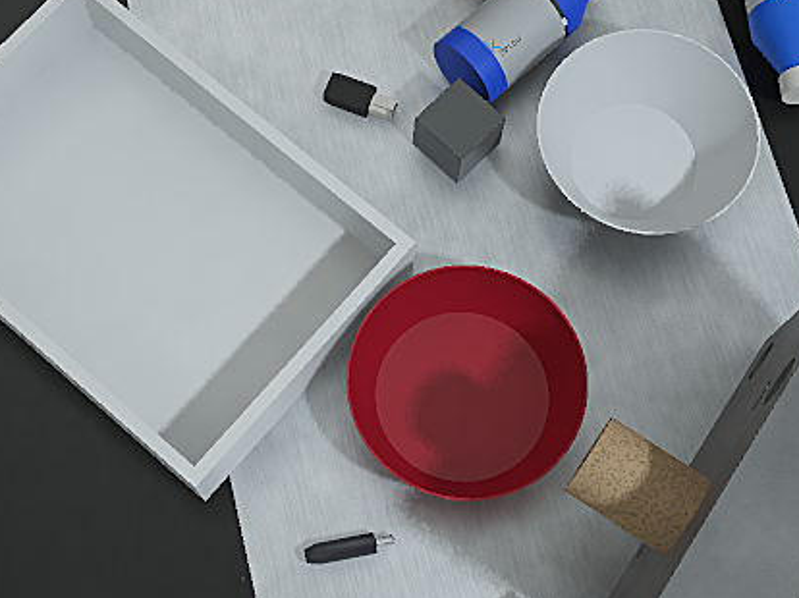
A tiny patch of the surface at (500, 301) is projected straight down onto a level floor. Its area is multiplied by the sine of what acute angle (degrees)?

26°

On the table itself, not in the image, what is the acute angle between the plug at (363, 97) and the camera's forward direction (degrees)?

74°

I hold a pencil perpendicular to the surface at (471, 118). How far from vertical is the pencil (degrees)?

0°

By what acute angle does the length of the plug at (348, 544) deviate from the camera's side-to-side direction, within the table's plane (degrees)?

11°

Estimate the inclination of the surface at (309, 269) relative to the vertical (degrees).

90°

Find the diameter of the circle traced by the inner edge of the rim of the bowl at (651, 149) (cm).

13cm

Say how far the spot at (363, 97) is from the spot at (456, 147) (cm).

8cm

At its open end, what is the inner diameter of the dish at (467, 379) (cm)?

13cm

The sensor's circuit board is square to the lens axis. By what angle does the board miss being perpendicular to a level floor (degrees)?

73°

